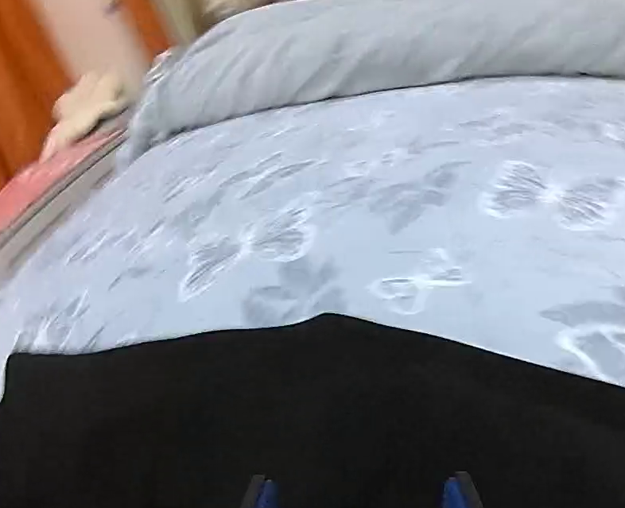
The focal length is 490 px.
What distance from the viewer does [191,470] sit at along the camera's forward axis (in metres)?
0.249

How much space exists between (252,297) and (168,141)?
2.686 ft

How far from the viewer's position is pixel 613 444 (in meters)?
0.175

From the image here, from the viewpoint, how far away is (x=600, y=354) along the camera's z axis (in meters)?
0.235

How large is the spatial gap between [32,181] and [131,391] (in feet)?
6.249

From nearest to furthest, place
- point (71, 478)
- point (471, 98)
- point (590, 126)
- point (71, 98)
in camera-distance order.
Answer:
1. point (71, 478)
2. point (590, 126)
3. point (471, 98)
4. point (71, 98)

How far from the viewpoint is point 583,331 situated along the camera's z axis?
0.830ft

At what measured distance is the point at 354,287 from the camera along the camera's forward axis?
1.201 feet

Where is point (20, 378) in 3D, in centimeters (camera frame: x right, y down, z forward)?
(-28.9, 10.3, 41.2)

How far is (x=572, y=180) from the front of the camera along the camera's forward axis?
1.300 ft

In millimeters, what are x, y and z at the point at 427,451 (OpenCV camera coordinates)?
(53, 90, 209)

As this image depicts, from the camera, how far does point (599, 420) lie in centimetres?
18.9

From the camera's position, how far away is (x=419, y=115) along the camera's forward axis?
659mm

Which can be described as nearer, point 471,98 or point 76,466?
point 76,466

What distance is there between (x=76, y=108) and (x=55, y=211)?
29.16 inches

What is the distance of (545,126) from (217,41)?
839 mm

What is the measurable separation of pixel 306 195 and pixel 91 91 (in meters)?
2.037

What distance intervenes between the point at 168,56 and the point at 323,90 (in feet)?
1.602

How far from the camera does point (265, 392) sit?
0.273m

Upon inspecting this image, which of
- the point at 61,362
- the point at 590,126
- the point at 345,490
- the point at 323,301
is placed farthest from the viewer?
the point at 590,126

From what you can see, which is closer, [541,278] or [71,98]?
[541,278]

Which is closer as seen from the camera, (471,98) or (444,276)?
(444,276)

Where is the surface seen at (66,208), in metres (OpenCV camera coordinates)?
(-0.925, -0.214, 1.706)
